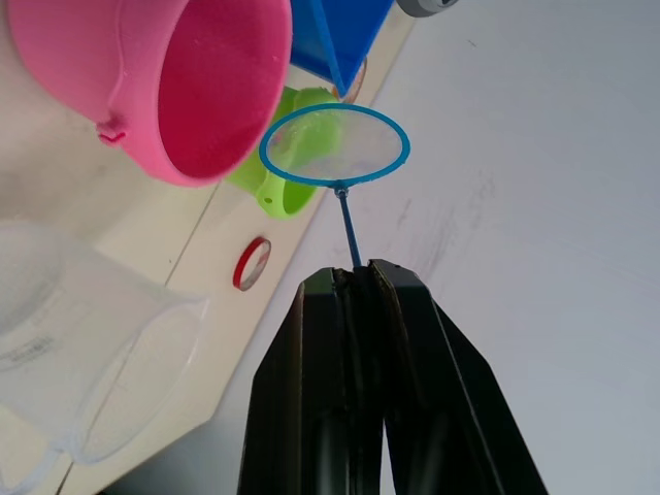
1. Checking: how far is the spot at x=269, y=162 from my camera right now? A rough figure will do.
Maybe 8 in.
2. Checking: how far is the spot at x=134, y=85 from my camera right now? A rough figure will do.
6 in or so.
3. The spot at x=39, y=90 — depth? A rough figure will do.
Maybe 8 in.
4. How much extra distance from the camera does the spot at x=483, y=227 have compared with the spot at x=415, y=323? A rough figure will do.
Estimated 26 in.
